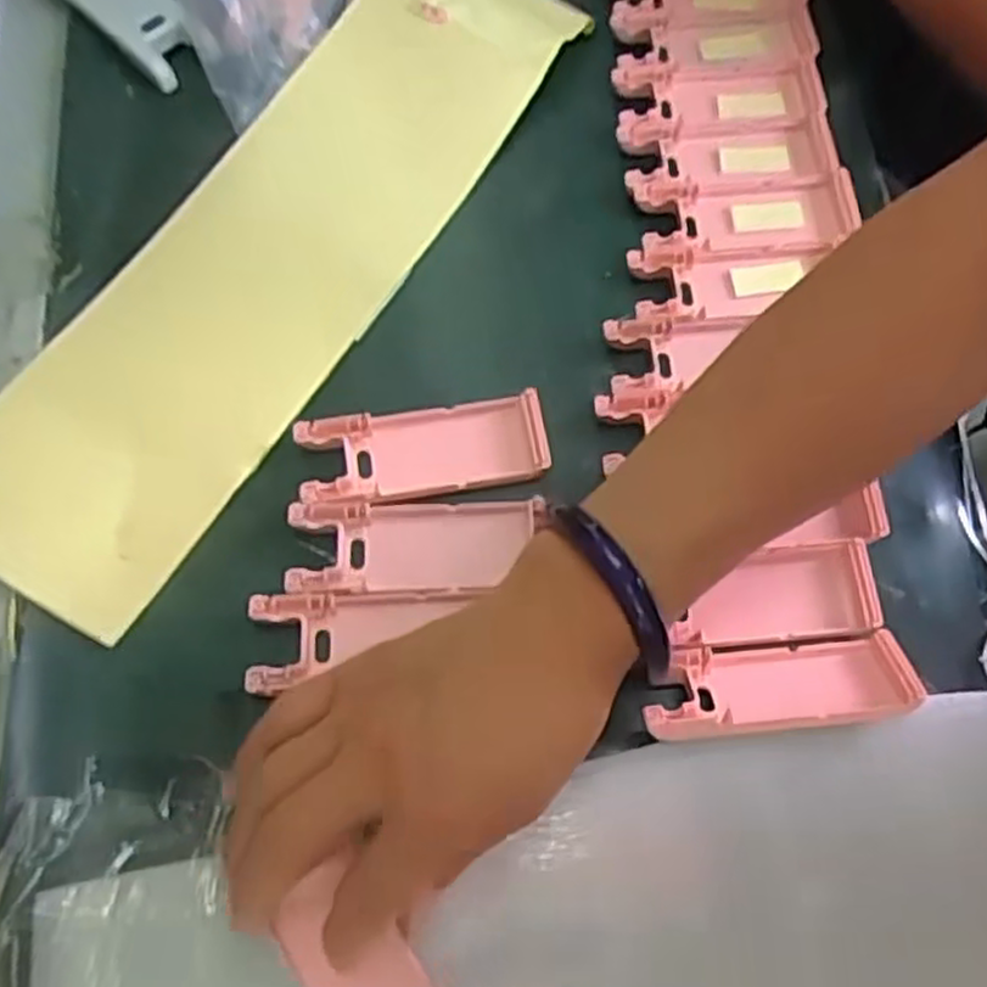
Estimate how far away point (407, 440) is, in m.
0.374
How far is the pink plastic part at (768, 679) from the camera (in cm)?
33.9
